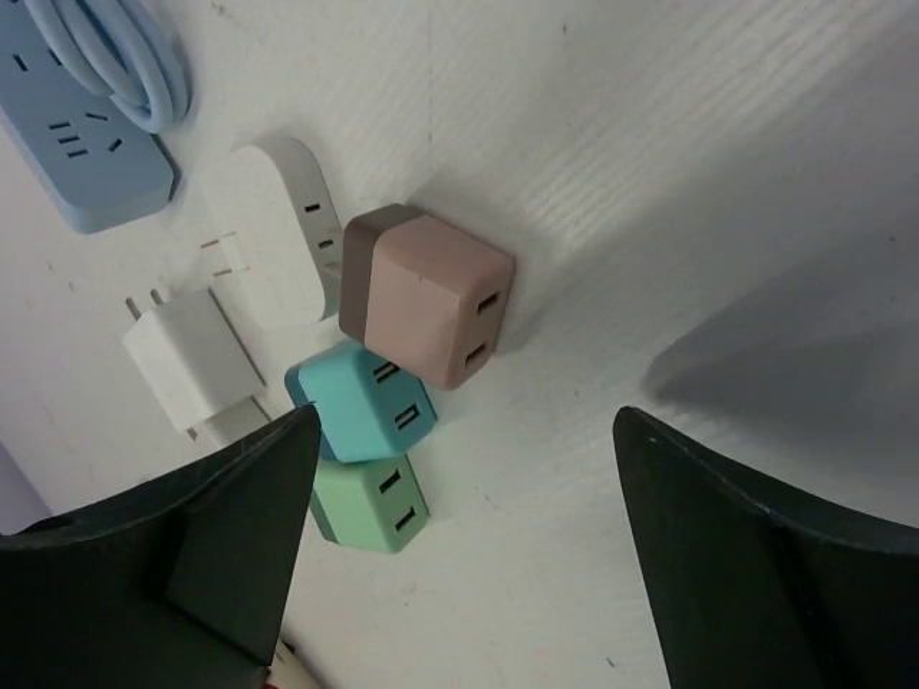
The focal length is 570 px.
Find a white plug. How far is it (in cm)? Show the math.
Position in the image: (269, 201)
Opposite edges: (239, 147), (303, 323)
Span in pixels = √((303 − 239)² + (323 − 147)²) = 187 px
Physical span ≈ 6.3 cm
Depth = focal length × physical span / span in pixels = 570 × 6.3 / 187 = 19.2 cm
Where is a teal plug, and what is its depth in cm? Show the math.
Position in the image: (375, 409)
Opposite edges: (335, 347), (389, 456)
Span in pixels = √((389 − 335)² + (456 − 347)²) = 122 px
Physical span ≈ 4.2 cm
Depth = focal length × physical span / span in pixels = 570 × 4.2 / 122 = 19.6 cm
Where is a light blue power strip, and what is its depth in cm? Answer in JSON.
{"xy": [106, 172], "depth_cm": 22.5}
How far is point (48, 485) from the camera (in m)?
0.70
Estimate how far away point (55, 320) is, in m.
0.42
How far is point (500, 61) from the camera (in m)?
0.14
